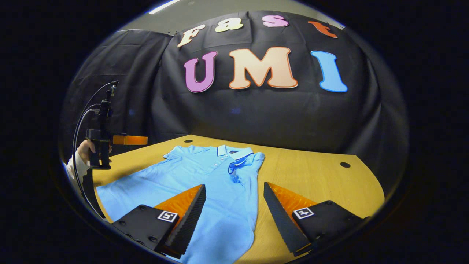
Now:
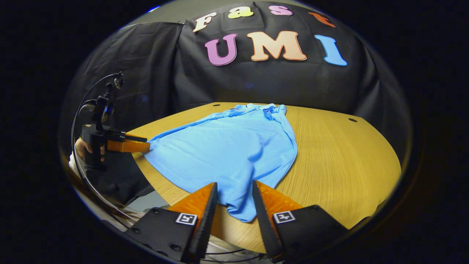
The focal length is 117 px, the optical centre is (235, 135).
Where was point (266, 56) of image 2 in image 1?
[247, 83]
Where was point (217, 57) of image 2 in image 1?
[193, 81]
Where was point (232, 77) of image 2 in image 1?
[208, 108]
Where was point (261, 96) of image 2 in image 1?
[238, 134]
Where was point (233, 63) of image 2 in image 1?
[209, 90]
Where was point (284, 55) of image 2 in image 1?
[269, 81]
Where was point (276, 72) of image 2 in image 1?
[257, 104]
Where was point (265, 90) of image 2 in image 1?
[242, 126]
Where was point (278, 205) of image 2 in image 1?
on the gripper
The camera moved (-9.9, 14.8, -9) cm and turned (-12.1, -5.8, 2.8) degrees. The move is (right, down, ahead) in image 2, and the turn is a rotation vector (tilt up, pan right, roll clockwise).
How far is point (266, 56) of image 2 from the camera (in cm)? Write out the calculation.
Same point in image 1: (247, 83)
Lens distortion: too large to triangulate
Depth ~ 57.8 cm
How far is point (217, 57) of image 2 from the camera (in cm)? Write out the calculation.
Same point in image 1: (193, 81)
Lens distortion: too large to triangulate
Depth ~ 70.8 cm
